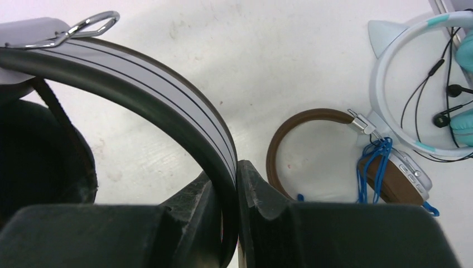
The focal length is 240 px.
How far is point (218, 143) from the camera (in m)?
0.101
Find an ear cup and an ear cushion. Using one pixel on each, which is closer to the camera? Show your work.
Ear cup: at (462, 120), depth ≈ 28.4 cm
Ear cushion: at (43, 173), depth ≈ 13.7 cm
Depths: 13.7 < 28.4
Answer: ear cushion
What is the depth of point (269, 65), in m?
0.343
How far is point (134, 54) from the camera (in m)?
0.096
